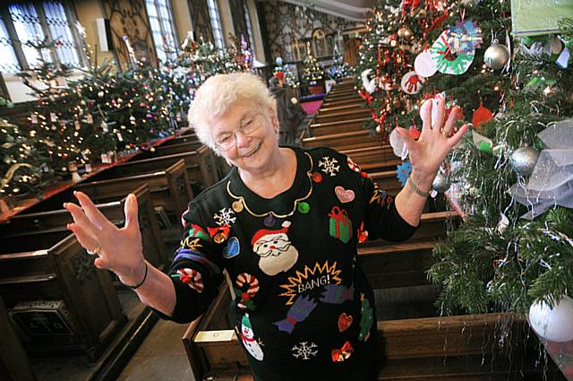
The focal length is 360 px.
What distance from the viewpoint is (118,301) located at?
111 inches

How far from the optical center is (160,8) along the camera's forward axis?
10.2m

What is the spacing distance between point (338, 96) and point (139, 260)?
8.61m

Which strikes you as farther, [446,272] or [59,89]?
[59,89]

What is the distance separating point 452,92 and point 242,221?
138cm

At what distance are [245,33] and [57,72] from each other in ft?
44.6

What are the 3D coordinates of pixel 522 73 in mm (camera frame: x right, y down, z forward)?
(700, -348, 1069)

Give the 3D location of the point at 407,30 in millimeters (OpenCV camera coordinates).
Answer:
(875, -1156, 2602)

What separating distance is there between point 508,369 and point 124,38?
9138 mm

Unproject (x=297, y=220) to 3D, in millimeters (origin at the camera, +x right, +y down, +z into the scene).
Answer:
(33, 88, 1073)

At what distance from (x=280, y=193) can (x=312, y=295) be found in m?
0.32

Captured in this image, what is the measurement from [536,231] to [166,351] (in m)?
2.52

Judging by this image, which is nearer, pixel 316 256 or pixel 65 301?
pixel 316 256

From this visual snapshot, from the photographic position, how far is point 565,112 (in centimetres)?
87

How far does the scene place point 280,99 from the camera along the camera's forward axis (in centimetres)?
786

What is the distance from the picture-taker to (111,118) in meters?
5.65

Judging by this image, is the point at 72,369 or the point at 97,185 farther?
the point at 97,185

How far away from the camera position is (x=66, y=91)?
15.3 feet

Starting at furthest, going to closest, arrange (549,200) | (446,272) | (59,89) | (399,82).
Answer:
(59,89)
(399,82)
(446,272)
(549,200)

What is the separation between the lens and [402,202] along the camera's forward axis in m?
1.13

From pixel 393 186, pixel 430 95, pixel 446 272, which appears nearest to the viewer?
pixel 446 272

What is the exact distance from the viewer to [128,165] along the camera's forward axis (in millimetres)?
4750

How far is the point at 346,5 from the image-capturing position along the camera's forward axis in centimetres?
1468
